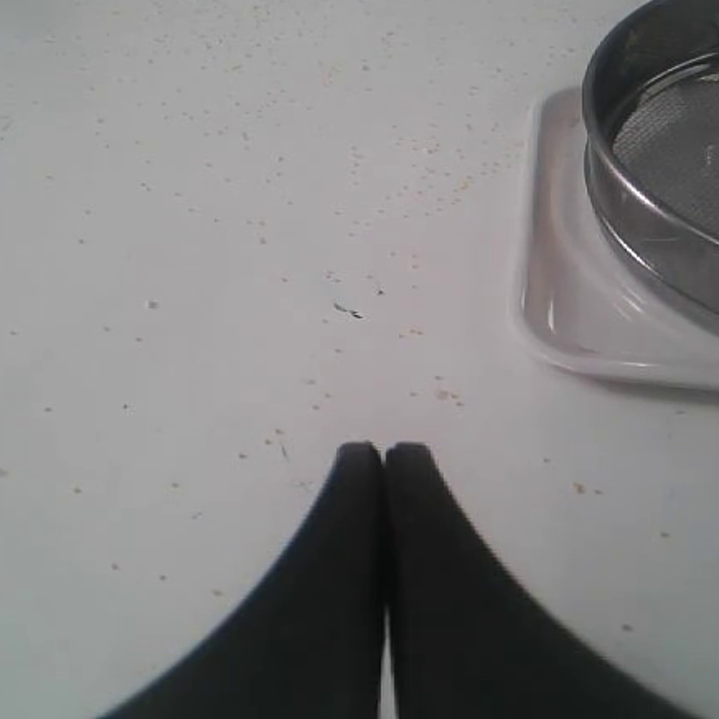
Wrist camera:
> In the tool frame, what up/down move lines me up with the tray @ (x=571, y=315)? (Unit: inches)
2.0 in down.
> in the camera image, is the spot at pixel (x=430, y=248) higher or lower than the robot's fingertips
Higher.
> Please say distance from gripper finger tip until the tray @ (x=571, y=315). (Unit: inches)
8.4 in.
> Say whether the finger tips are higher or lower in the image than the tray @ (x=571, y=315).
Lower.
